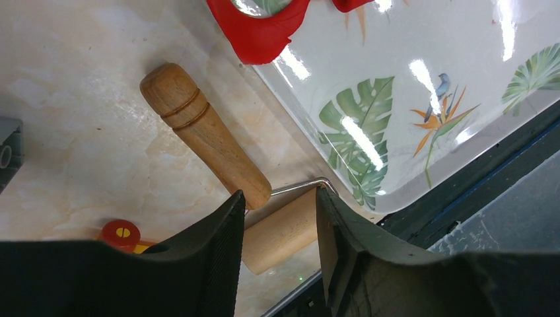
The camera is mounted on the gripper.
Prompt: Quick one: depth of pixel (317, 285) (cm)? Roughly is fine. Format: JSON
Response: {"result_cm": 36}

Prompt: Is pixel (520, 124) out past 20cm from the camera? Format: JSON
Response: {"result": true}

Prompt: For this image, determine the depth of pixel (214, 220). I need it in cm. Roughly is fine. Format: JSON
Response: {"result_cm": 10}

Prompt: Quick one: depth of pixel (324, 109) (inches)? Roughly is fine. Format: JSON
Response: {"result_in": 9}

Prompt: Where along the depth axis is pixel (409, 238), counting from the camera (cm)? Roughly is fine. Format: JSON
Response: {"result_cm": 37}

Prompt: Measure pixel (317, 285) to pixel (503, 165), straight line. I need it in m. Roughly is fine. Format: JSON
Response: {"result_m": 0.27}

